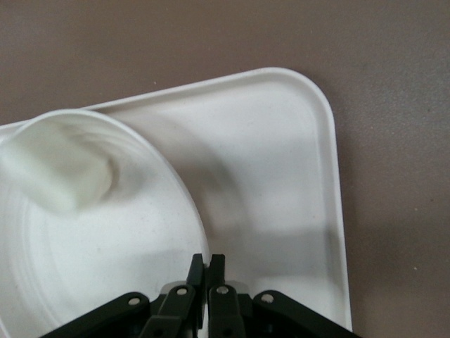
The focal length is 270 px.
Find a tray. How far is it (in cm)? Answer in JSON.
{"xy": [247, 139], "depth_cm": 16.4}
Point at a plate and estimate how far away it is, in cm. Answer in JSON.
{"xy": [66, 264], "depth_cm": 20.5}
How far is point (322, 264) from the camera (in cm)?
15.7
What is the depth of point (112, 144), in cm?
18.0
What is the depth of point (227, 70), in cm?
16.8
